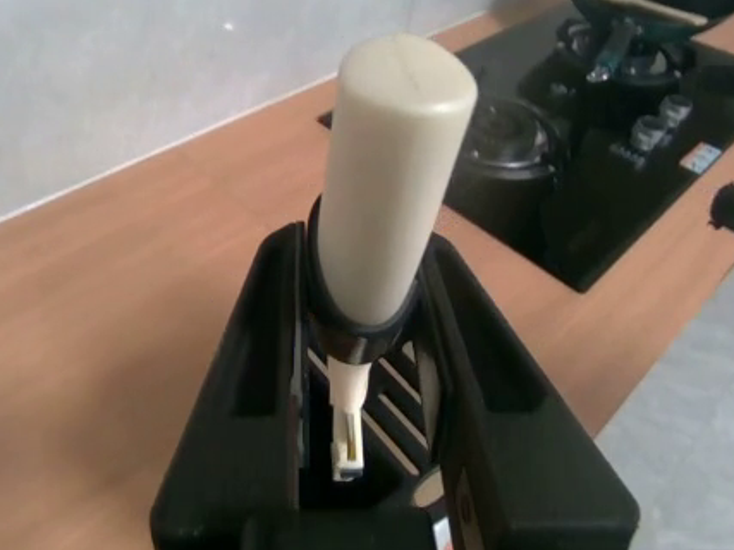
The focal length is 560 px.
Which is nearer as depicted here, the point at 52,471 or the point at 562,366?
the point at 52,471

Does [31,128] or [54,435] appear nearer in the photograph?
[54,435]

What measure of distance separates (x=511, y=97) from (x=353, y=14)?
0.271 metres

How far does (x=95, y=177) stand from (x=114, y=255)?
0.156 metres

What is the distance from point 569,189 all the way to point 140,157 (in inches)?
21.94

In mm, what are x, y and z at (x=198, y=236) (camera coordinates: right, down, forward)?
(-189, -44, 613)

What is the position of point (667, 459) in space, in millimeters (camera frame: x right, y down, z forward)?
(741, 458, 1458)

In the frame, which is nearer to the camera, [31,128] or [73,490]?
[73,490]

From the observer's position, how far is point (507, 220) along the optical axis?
68.4cm

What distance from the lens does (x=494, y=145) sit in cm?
78.1

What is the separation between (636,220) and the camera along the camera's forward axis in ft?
2.322

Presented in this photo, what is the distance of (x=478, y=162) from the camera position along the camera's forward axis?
74.9 centimetres

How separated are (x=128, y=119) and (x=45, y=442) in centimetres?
40.4

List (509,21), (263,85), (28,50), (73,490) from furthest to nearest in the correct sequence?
(509,21), (263,85), (28,50), (73,490)

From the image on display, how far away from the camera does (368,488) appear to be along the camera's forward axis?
25.9 centimetres

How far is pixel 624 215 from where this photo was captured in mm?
712

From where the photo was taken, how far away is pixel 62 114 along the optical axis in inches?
23.47

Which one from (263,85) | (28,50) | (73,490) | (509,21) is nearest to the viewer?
(73,490)

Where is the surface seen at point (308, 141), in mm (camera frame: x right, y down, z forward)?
(-82, -185, 770)

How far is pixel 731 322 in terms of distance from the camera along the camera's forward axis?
1.803 metres

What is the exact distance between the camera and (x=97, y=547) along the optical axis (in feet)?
1.273

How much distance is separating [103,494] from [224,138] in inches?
19.39

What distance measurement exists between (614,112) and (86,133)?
74.8 cm
